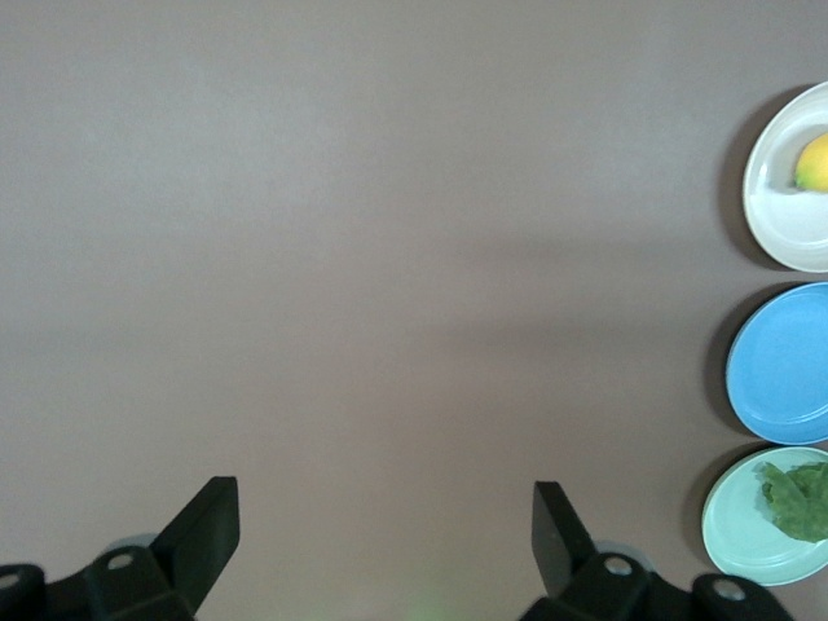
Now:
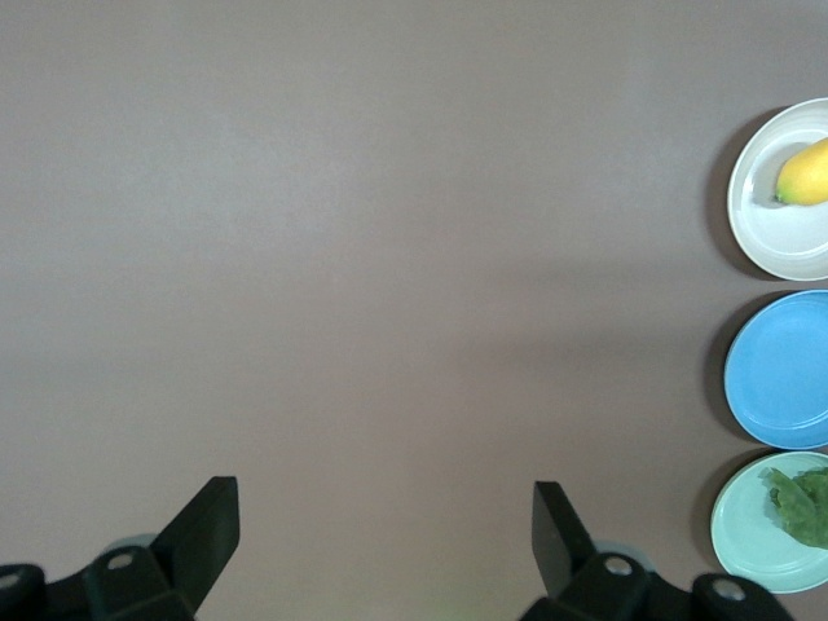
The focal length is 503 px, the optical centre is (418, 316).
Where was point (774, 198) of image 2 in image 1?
[792, 183]
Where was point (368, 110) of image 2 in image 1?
[361, 68]
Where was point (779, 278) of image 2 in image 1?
[789, 269]
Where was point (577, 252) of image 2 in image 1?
[582, 234]
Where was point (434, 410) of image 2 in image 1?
[423, 398]
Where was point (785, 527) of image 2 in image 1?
[775, 521]
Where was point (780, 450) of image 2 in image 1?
[777, 445]
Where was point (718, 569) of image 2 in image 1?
[710, 565]
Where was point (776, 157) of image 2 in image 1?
[797, 139]
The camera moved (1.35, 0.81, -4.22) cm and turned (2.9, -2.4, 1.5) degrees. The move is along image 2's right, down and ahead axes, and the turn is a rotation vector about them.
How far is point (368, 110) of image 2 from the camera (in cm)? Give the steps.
In image 1: (361, 68)
Lens distortion: small
Without the rotation = (361, 68) rotated by (-2.9, 2.4, -1.5) degrees = (377, 101)
Parallax in x = 377 − 368 = 9 px, too small to triangulate
Estimated depth ≈ 55.7 cm
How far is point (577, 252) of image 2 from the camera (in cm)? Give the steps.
In image 1: (582, 234)
Lens distortion: small
Without the rotation = (582, 234) rotated by (-2.9, 2.4, -1.5) degrees = (602, 254)
Parallax in x = 602 − 577 = 25 px
Pixels from centre = 602 − 418 = 184 px
Depth = (focal length × move right − pixels from centre × move ahead) / parallax = (503 × 1.35 − 184 × (-4.22)) / 25 = (679.05 − (-776.48)) / 25 = 1455.53 / 25 = 58.2 cm
